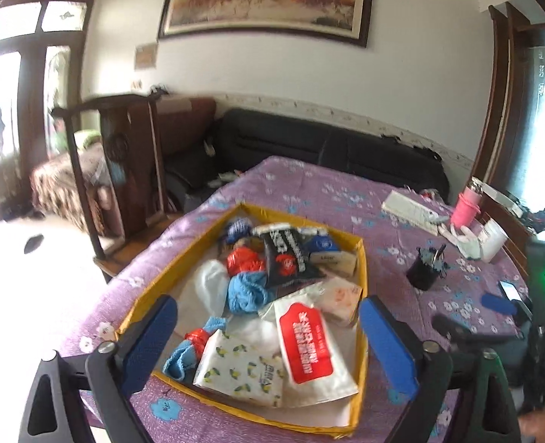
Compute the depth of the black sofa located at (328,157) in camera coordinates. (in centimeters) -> 155.5
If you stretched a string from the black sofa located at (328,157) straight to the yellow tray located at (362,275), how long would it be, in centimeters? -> 137.1
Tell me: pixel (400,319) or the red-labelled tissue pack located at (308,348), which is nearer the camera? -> red-labelled tissue pack located at (308,348)
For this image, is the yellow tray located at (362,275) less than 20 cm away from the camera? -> No.
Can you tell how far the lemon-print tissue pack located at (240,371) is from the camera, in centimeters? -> 16.0
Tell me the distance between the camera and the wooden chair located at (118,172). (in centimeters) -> 64.8
